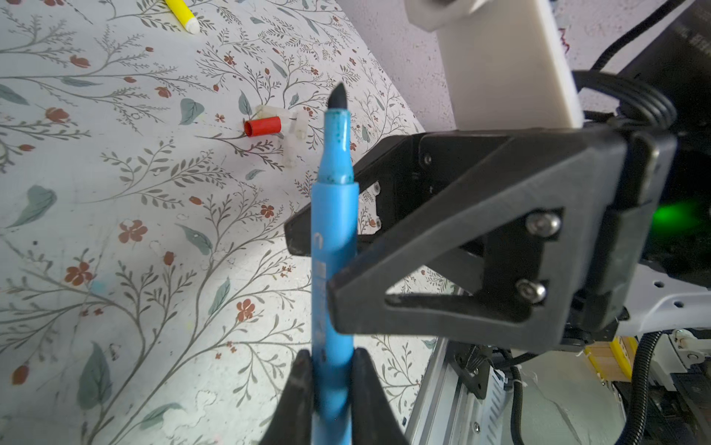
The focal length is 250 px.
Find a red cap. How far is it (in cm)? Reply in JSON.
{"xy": [267, 125], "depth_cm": 26.9}
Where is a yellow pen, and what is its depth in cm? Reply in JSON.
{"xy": [186, 19], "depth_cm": 26.6}
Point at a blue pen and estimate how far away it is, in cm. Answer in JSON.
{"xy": [334, 190], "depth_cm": 7.3}
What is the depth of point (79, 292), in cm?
15.0
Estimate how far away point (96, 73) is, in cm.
20.3
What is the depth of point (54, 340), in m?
0.14
